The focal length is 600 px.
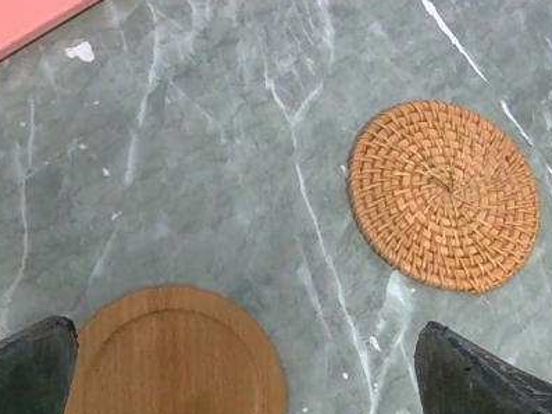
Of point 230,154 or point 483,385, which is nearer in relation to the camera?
point 483,385

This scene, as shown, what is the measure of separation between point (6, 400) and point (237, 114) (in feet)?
0.660

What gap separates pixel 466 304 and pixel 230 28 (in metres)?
0.177

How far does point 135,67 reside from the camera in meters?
0.287

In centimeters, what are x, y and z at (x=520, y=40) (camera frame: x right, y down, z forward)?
(13.6, -9.2, 34.4)

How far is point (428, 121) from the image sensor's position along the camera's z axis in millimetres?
306

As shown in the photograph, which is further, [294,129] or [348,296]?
[294,129]

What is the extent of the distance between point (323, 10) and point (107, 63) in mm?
115

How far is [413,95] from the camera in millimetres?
315

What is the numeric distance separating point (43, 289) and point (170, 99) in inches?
4.12

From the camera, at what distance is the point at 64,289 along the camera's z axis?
0.243 meters

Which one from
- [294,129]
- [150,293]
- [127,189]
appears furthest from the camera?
[294,129]

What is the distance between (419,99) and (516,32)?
0.080 meters

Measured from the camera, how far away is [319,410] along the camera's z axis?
246 mm

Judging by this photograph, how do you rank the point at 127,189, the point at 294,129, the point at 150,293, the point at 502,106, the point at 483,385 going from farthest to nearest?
the point at 502,106 → the point at 294,129 → the point at 127,189 → the point at 150,293 → the point at 483,385

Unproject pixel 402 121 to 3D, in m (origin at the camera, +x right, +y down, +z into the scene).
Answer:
(0.062, -0.042, 0.303)

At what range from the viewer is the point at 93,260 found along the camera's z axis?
0.820 feet

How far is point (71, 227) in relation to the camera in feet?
0.831

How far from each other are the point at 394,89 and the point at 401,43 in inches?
1.15

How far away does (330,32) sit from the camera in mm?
318

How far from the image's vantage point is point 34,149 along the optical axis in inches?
10.33

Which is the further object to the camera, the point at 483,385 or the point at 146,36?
the point at 146,36

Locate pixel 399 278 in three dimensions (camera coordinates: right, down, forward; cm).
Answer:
(5.7, 3.3, 27.6)
